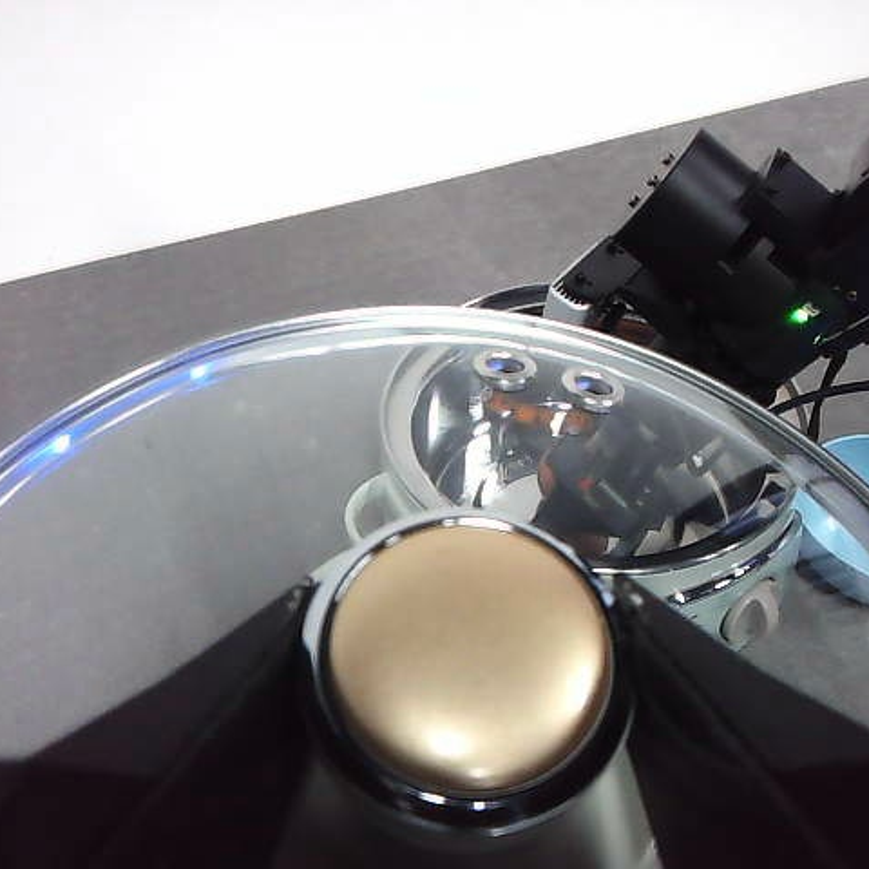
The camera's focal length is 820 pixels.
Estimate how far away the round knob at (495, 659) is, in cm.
10.4
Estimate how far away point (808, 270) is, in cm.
34.2
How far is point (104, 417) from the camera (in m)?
0.18
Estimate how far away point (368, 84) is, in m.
0.83
